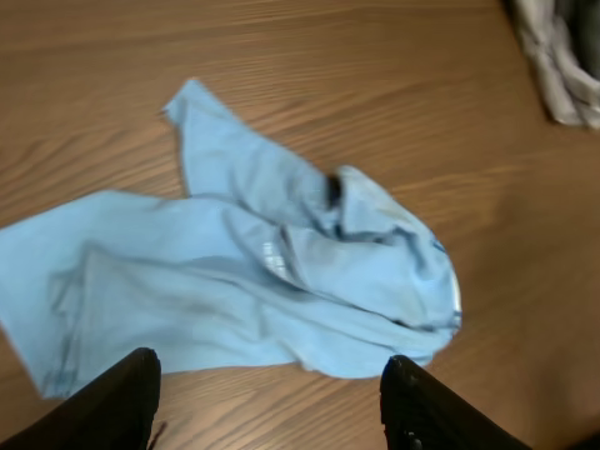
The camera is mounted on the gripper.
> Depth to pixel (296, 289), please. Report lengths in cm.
Approximately 39.6cm
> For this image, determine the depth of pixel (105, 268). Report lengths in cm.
Approximately 36.3cm
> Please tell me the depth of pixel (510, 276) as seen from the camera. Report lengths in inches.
Approximately 20.7in
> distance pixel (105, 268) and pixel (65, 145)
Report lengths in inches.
Approximately 4.7in
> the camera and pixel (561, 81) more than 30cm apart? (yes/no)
Yes
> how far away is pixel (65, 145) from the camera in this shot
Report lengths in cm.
Approximately 36.4cm
